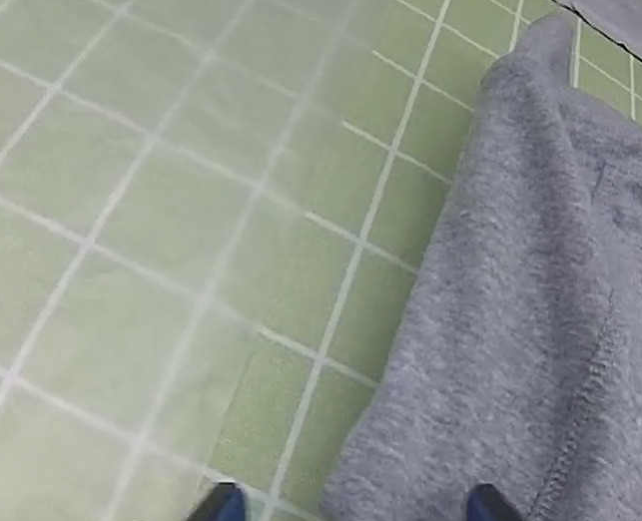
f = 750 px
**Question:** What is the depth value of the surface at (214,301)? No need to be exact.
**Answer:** I'd say 22 cm.

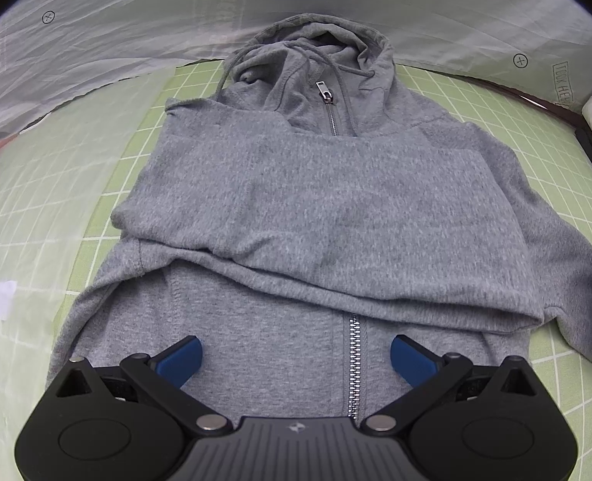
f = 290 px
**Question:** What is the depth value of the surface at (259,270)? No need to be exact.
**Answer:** I'd say 16 cm.

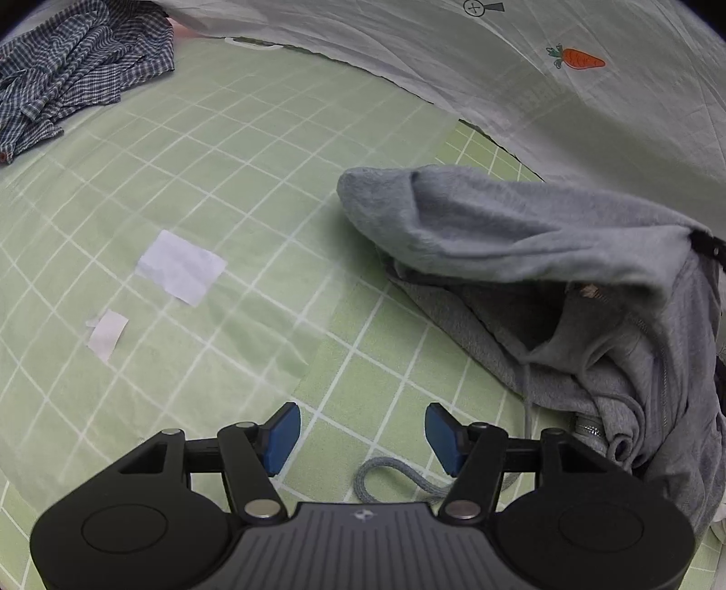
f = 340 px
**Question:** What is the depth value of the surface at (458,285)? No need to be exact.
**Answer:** I'd say 24 cm.

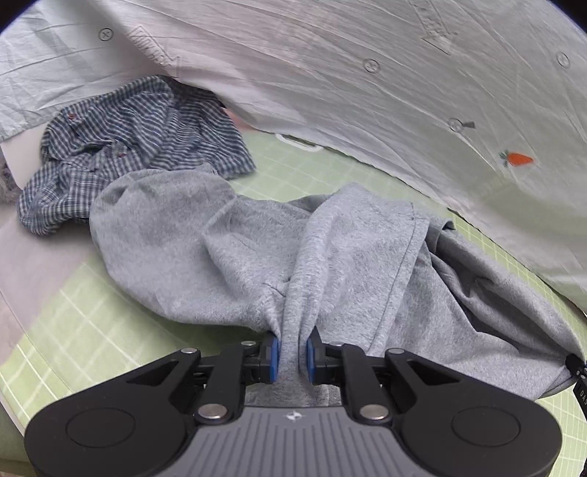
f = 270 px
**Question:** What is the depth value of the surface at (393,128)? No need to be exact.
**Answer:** I'd say 47 cm.

